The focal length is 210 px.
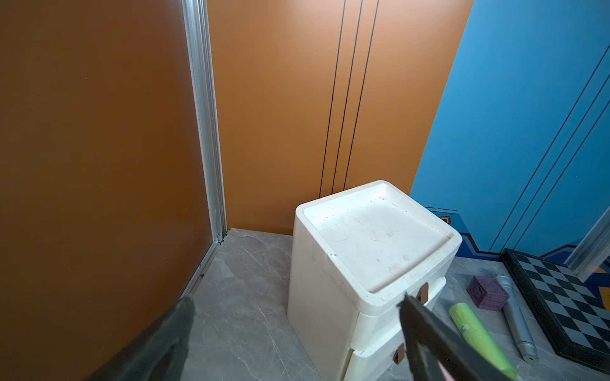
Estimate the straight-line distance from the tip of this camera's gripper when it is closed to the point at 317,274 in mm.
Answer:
264

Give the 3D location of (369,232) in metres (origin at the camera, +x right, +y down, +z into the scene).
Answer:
(0.127, 0.078, 0.400)

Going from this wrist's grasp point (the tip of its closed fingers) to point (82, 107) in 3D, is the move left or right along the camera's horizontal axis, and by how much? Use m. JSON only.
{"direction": "left", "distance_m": 0.292}

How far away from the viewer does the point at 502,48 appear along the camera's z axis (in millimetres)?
524

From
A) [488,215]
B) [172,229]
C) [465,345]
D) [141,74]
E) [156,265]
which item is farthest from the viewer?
[488,215]

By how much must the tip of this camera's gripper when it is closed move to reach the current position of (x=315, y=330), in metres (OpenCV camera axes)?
(0.025, 0.193, 0.294)

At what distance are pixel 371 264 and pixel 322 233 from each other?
95mm

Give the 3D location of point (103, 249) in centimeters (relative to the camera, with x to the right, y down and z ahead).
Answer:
(-30.8, 8.9, 33.1)

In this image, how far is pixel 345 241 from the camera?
37.4 cm

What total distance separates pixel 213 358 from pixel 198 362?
2.8 cm

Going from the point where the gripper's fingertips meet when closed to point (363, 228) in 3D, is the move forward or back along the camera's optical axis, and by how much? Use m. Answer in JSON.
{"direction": "forward", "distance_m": 0.313}

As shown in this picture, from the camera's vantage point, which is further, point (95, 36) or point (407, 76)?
point (407, 76)

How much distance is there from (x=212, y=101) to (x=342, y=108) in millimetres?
357

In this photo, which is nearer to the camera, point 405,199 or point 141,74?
point 141,74

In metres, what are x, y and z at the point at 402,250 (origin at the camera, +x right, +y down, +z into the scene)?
(0.173, 0.101, 0.367)

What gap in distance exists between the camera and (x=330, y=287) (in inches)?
12.66

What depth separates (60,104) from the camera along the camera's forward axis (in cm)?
25.8

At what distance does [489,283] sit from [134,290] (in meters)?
0.84

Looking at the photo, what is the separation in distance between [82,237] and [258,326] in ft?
1.18

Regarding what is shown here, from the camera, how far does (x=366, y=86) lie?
55.3 cm

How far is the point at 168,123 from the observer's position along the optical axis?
45.9 cm

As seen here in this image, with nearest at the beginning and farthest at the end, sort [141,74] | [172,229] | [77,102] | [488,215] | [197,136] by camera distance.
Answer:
[77,102] → [141,74] → [172,229] → [197,136] → [488,215]

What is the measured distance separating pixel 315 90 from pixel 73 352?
642 mm

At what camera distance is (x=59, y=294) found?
27.4 centimetres

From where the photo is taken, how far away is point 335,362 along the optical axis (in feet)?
1.14

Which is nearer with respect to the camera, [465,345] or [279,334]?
[465,345]

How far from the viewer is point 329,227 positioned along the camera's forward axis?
400 millimetres
